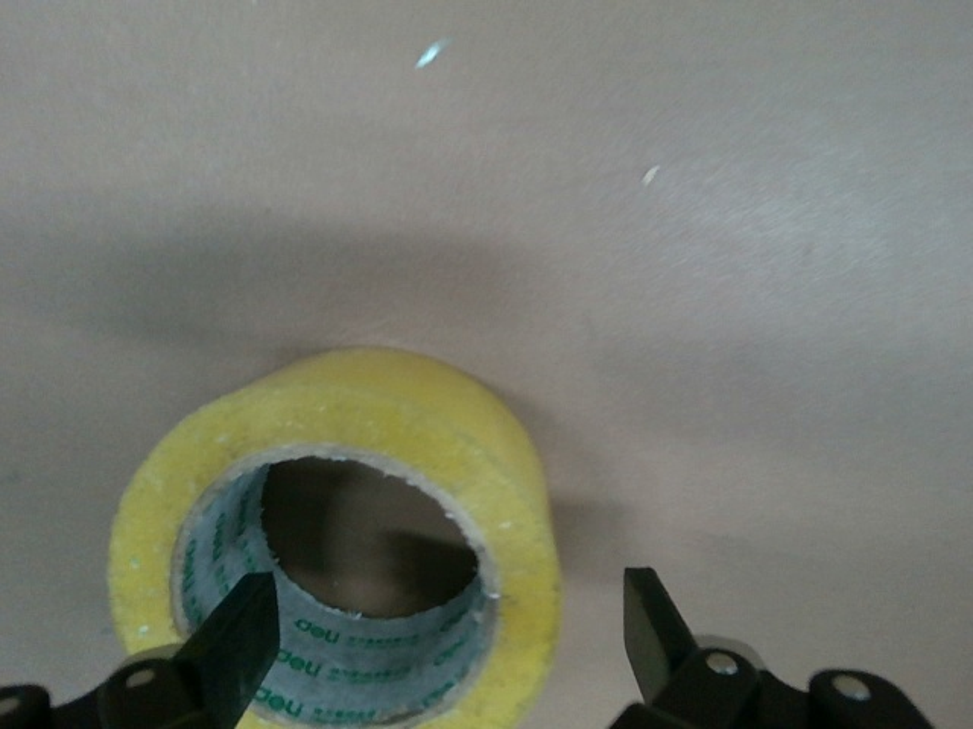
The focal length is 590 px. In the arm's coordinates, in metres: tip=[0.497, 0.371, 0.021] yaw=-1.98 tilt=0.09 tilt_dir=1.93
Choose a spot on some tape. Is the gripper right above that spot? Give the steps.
Tape: at (464, 661)
Where the gripper would land: (457, 554)
Error right in the image ≈ 0.006 m
Error up in the image ≈ -0.011 m
Image right, in the arm's axes = (cos(yaw), sin(yaw)) = (cos(-1.98), sin(-1.98)) = (-0.398, -0.917)
Image up, in the arm's axes = (-sin(yaw), cos(yaw)) = (0.917, -0.398)
Move = error right × image right + error up × image up = 0.006 × (-0.398, -0.917) + (-0.011) × (0.917, -0.398) = (-0.012, -0.001) m
New position = tip + move = (0.497, 0.371) + (-0.012, -0.001) = (0.485, 0.370) m
Distance to move = √((-0.012)² + (-0.001)²) = 0.012 m
Lined up (within 0.02 m)? 0.012 < 0.02, so yes
